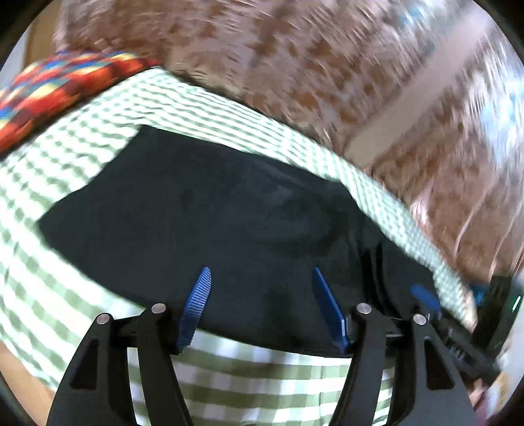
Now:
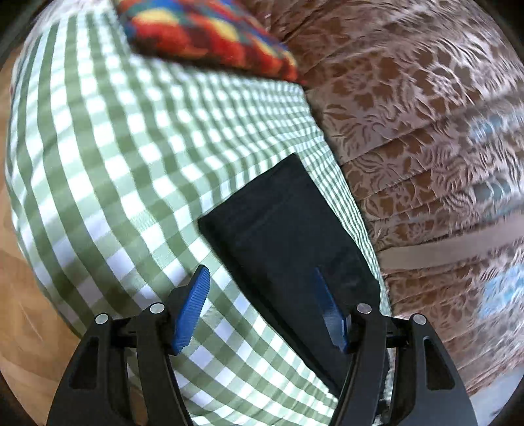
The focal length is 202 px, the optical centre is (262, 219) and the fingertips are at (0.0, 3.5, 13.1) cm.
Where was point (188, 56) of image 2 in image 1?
[23, 134]
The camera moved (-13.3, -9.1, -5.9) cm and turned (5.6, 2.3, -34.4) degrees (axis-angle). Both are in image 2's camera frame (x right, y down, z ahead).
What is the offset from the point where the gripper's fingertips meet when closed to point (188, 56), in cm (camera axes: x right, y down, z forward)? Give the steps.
In image 1: (23, 134)
Lens distortion: too large to triangulate
Estimated depth ≈ 17.1 cm
Right of the camera ≈ -8.9 cm
Down from the camera ≈ -19.5 cm
Offset = (right, down, depth) - fingertips = (-8.9, -19.5, 17.1) - (0.0, 3.5, 13.1) = (-8.9, -23.0, 4.0) cm
If I closed now, would that point be between the fingertips? no
